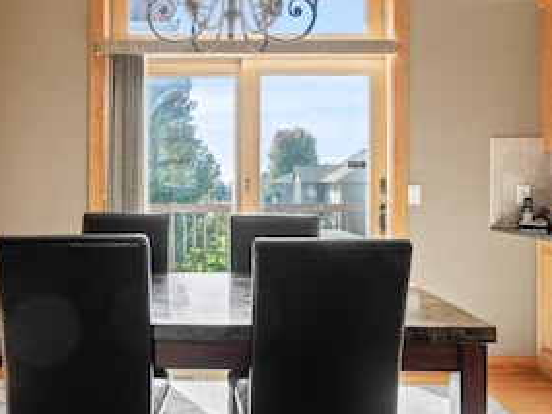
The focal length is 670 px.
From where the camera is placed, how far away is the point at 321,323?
5.88ft

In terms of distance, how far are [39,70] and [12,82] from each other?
18 centimetres

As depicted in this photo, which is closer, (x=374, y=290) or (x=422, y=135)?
(x=374, y=290)

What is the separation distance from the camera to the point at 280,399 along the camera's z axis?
1835 millimetres

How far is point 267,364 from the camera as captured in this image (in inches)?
71.5

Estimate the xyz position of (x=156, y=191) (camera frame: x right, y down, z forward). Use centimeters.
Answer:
(-77, -10, 421)

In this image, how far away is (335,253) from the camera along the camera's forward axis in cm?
176

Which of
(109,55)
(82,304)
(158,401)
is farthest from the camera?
(109,55)

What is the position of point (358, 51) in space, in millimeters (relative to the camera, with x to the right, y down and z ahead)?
(484, -936, 4095)

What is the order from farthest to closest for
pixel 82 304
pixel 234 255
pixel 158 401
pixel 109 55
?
pixel 109 55 > pixel 234 255 > pixel 158 401 > pixel 82 304

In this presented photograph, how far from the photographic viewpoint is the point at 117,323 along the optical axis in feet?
5.76

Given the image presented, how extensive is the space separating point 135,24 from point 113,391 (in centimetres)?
293

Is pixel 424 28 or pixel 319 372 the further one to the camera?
pixel 424 28

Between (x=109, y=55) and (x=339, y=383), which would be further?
(x=109, y=55)

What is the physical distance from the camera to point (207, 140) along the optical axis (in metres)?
4.22

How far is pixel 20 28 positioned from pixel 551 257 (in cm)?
345

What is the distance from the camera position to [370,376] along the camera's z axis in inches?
72.5

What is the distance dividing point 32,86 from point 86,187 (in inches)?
28.1

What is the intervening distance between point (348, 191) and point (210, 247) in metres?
0.94

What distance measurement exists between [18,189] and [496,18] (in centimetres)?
311

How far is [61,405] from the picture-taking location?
1.78 metres

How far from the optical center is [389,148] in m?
4.25

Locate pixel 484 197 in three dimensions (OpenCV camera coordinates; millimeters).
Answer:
(1261, -62, 4266)
